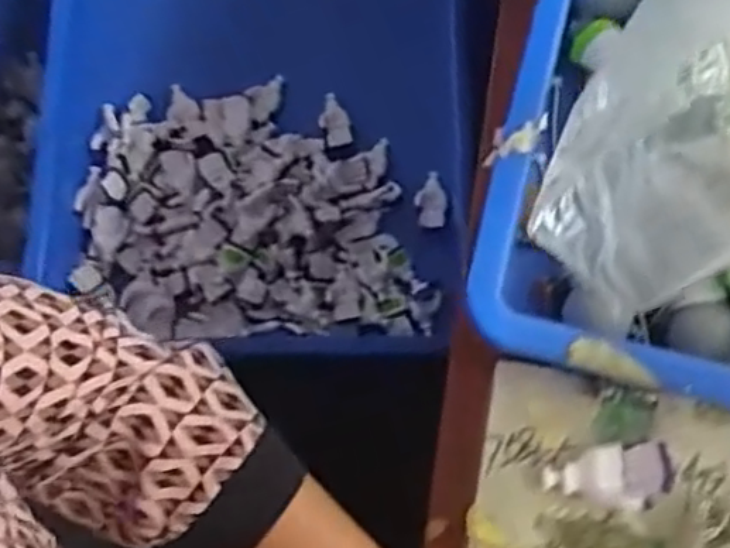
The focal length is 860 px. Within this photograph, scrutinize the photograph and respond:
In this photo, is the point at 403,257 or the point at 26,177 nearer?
the point at 403,257

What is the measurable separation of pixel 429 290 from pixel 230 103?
254 mm

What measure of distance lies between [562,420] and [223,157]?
18.86 inches

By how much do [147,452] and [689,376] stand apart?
23.8 cm

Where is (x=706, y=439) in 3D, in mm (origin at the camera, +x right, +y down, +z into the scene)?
(156, 76, 384)

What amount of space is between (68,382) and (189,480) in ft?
0.23

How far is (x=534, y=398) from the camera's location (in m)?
0.40

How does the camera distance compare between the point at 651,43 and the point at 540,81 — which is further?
the point at 540,81

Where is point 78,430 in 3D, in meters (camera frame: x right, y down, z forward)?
(-0.121, 0.066, 0.368)

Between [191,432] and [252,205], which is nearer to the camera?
[191,432]

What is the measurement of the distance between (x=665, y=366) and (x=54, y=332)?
260 mm

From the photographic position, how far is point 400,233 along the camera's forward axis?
2.567 ft

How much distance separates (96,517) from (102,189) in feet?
1.39

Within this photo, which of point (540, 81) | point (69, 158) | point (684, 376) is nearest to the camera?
point (684, 376)

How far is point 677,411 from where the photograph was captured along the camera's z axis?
390 mm

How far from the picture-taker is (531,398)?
39.8cm

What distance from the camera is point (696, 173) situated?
343 mm

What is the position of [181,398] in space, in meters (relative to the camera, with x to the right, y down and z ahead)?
(-0.082, 0.056, 0.387)

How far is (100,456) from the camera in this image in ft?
1.27

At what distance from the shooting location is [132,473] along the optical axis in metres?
0.39

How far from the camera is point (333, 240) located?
77.3 centimetres

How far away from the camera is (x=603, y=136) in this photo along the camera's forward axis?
289 millimetres

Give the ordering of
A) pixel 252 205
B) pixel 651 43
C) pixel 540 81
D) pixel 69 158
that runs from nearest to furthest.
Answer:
pixel 651 43
pixel 540 81
pixel 252 205
pixel 69 158
